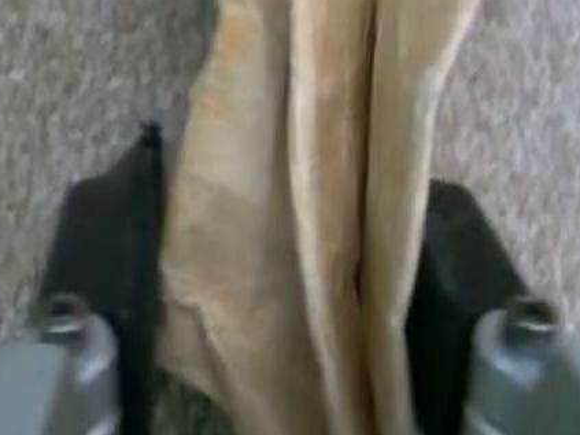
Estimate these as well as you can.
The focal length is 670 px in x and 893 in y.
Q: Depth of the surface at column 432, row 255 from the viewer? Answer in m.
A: Along the camera's viewing axis, the surface at column 432, row 255 is 0.101 m out.
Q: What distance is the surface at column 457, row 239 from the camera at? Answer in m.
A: The surface at column 457, row 239 is at a depth of 0.104 m.
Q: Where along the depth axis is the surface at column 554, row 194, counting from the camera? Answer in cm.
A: The surface at column 554, row 194 is at a depth of 16.7 cm.
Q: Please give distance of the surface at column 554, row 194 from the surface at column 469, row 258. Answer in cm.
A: Between the surface at column 554, row 194 and the surface at column 469, row 258, the distance is 7.6 cm.
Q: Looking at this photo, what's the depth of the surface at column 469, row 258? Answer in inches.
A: Relative to the camera, the surface at column 469, row 258 sits at a depth of 4.0 in.
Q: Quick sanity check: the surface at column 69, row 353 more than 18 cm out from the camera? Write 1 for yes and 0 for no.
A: 0
